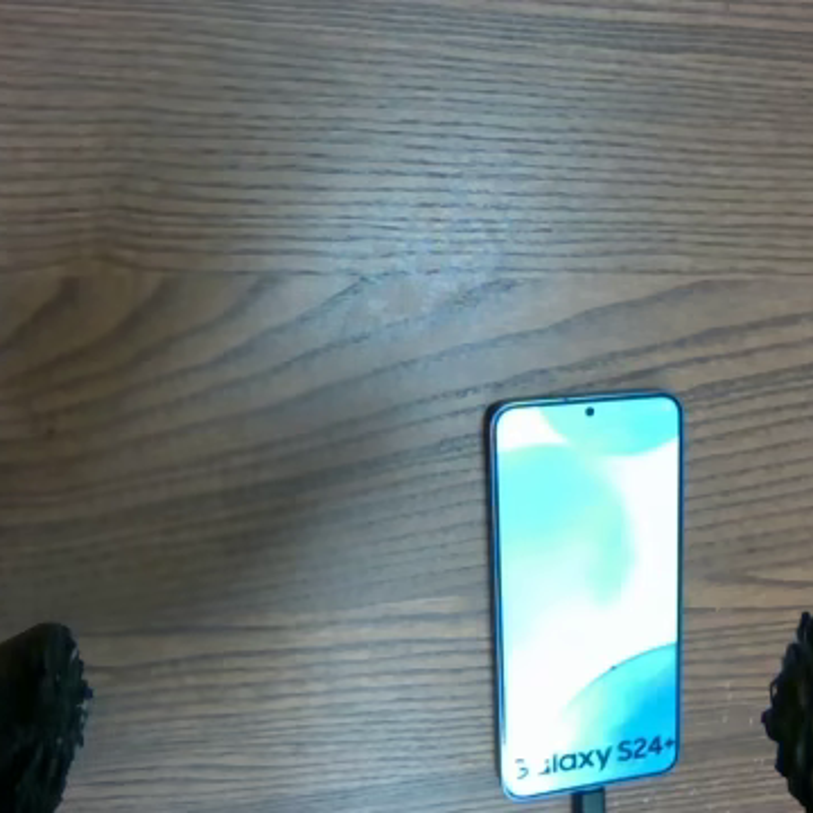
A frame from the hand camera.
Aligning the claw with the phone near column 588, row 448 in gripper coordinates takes 5.4 centimeters to the right and 6.0 centimeters down.
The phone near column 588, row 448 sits 18.5 centimeters from the gripper's fingertips.
